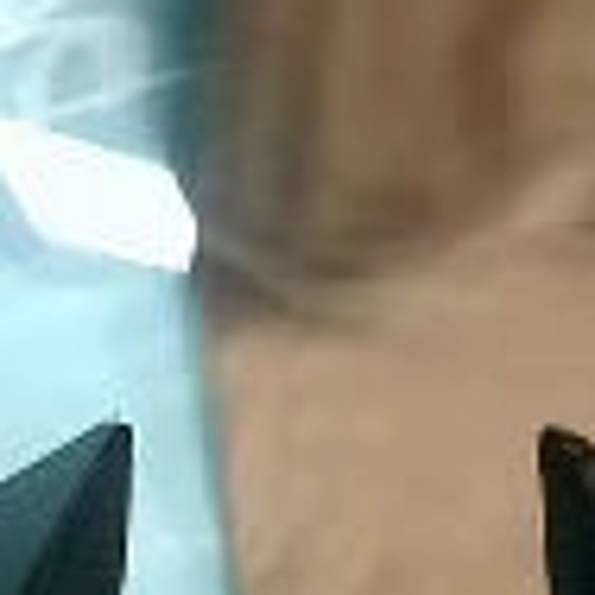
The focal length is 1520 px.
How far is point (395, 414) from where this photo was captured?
0.233 m

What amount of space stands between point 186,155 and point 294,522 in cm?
8.3

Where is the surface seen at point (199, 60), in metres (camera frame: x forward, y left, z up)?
(0.172, 0.011, 0.027)

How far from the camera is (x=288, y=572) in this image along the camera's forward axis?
10.01 inches

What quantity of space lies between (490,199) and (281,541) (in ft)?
0.238

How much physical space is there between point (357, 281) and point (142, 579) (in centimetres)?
6.5

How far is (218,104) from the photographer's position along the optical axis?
0.177 m

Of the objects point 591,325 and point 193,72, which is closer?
point 193,72

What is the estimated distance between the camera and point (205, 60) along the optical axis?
172mm

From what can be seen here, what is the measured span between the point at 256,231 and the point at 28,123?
36mm

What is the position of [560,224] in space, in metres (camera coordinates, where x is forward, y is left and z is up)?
(0.216, -0.037, 0.010)

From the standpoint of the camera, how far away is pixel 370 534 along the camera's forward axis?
255mm

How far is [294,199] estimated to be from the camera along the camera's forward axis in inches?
7.58

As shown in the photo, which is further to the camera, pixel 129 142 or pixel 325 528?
pixel 325 528

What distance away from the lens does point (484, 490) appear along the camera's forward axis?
258 mm

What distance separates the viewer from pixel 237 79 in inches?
6.91

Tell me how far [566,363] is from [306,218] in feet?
0.211

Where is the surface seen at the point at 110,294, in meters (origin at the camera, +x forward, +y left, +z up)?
(0.193, 0.023, 0.000)

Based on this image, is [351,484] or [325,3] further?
[351,484]

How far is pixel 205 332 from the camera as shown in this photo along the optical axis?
0.204m

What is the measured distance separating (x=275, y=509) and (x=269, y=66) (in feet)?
0.287
